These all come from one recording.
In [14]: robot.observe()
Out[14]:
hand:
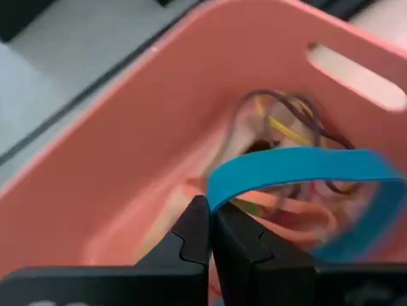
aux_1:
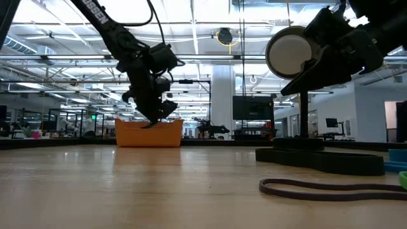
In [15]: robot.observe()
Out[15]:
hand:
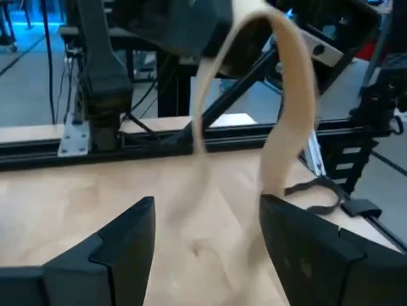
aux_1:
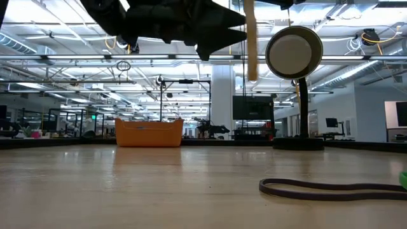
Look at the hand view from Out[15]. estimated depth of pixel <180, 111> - 1.028 metres
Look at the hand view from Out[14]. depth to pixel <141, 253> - 0.166 metres
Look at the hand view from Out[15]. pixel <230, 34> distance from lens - 0.076 metres
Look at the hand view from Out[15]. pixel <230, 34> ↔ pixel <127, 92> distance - 0.395 metres
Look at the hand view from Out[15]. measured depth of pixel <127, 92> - 0.442 metres
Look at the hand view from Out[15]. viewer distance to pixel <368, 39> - 0.152 metres
